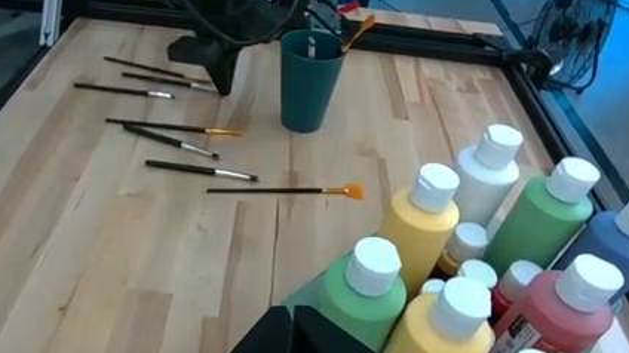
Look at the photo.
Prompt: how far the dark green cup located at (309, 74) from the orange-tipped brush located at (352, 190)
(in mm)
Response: 145

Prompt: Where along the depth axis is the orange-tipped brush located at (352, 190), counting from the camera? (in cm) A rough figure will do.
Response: 56

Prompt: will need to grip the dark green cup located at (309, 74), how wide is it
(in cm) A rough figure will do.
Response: 7

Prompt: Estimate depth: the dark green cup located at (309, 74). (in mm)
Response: 563

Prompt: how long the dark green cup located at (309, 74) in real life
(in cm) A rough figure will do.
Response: 12

